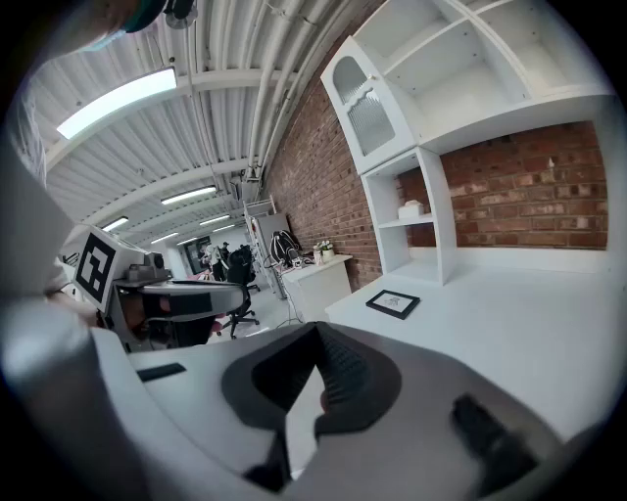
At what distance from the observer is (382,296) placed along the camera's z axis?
1.707 feet

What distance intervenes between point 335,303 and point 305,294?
0.63 meters

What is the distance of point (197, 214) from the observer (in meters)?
3.68

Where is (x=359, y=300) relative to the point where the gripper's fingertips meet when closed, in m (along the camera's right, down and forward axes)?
(0.181, 0.159, 0.461)

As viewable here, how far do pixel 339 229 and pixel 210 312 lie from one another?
1.39m

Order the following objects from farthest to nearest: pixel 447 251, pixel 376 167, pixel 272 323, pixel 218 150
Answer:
pixel 218 150
pixel 272 323
pixel 376 167
pixel 447 251

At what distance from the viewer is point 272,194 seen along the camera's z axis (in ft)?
10.02

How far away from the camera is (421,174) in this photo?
2.112 ft

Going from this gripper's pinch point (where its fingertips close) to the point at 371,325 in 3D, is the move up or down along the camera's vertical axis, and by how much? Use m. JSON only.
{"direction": "down", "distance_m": 0.183}

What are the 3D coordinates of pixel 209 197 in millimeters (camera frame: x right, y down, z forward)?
(-2950, -1420, 3464)

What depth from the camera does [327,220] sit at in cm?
158.2

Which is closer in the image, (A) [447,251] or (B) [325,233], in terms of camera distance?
(A) [447,251]

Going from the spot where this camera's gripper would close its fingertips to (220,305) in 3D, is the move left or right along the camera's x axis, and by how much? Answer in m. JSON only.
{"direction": "left", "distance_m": 0.089}

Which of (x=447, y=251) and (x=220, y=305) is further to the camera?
(x=447, y=251)

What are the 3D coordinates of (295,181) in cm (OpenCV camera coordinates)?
(-28.7, -93.7, 195.7)

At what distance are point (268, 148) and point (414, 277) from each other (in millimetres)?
2494

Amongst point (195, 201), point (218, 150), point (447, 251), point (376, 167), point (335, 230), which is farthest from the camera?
point (195, 201)

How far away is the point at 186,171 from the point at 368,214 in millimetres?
3347

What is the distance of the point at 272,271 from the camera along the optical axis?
8.471 ft

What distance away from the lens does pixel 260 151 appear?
210.4 centimetres

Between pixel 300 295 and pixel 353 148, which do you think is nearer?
pixel 353 148

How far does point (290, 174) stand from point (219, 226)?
3232 millimetres

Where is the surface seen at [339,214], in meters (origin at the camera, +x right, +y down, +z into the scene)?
(0.222, -0.319, 1.372)

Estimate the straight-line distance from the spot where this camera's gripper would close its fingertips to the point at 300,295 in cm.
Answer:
117.2

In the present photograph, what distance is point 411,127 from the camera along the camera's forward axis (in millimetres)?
371

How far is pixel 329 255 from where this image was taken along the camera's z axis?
1.52 meters

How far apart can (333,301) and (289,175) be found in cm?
183.5
